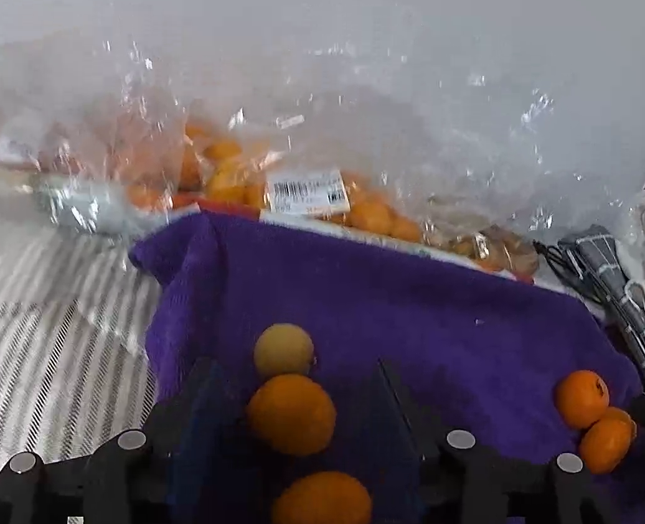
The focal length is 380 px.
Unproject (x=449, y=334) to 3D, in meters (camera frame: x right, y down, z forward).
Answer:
(0.085, 0.048, 0.243)

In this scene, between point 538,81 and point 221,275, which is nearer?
point 221,275

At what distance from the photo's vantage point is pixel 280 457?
0.141 meters

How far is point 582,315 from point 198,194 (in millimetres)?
334

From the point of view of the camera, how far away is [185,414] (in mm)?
83

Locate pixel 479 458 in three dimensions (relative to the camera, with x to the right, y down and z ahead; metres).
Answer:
(0.034, 0.042, 0.069)

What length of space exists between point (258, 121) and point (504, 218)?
23.5 cm

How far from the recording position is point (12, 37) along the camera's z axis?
0.219 m

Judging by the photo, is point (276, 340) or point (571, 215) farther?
point (571, 215)

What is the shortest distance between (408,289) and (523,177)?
18.7cm

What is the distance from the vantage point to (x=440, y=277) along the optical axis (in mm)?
249

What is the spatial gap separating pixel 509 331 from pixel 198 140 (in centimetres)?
28.0

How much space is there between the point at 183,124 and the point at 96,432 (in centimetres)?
18.7

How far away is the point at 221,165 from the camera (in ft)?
0.864

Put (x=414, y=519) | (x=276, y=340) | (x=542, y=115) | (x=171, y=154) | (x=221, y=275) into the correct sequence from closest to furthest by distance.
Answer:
(x=414, y=519) → (x=276, y=340) → (x=221, y=275) → (x=171, y=154) → (x=542, y=115)

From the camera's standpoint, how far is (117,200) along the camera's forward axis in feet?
0.629

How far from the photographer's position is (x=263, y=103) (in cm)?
28.3

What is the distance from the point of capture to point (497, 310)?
0.271m

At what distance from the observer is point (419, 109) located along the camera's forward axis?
31.1 centimetres

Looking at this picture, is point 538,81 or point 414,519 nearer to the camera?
point 414,519

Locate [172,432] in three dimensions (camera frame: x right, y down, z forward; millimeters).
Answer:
(-33, 39, 76)

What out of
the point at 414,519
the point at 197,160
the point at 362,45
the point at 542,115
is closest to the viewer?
the point at 414,519

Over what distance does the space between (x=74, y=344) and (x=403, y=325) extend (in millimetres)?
186
